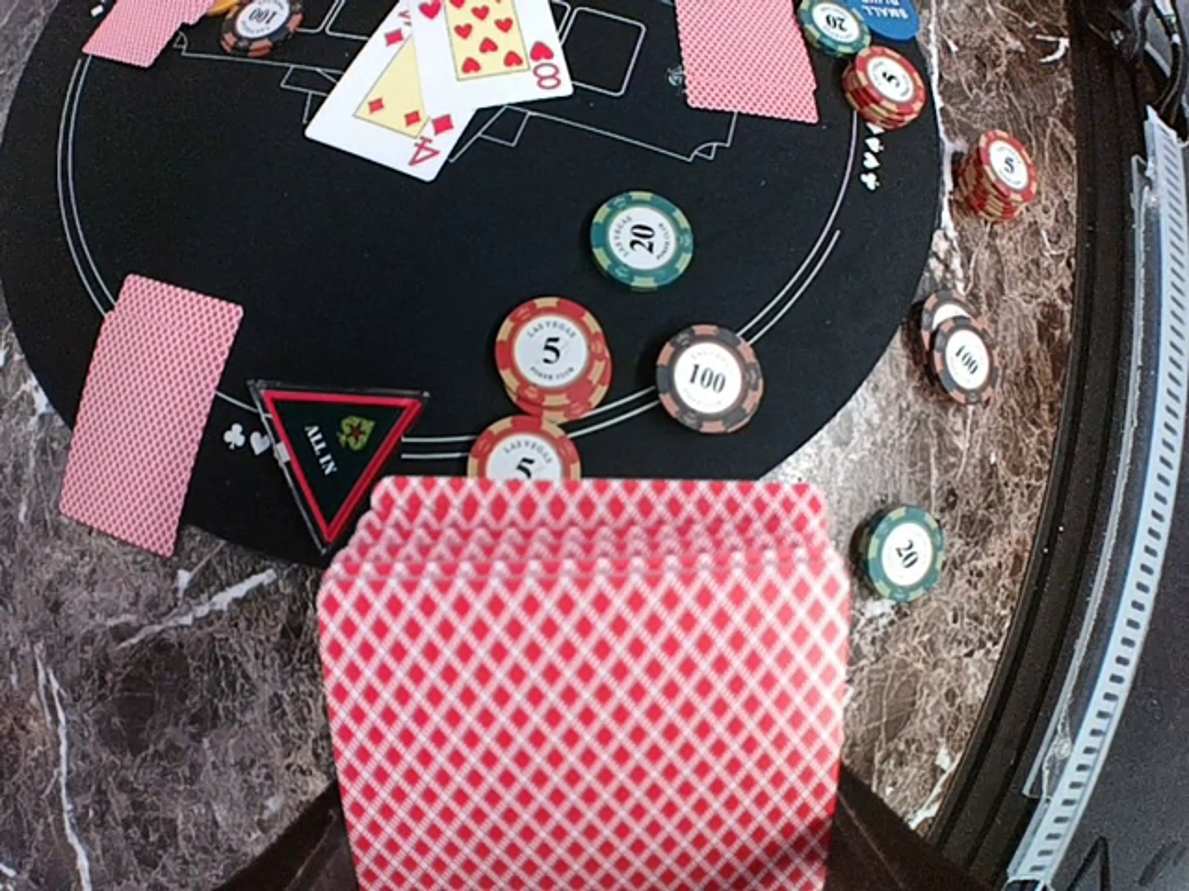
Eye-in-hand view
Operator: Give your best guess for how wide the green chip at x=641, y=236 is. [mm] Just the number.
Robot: 39
